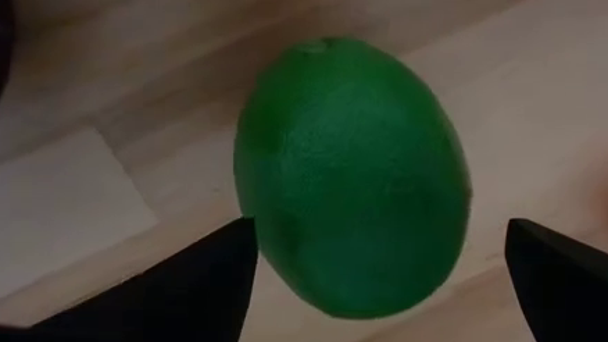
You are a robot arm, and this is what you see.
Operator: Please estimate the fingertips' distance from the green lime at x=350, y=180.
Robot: around 1.7 cm
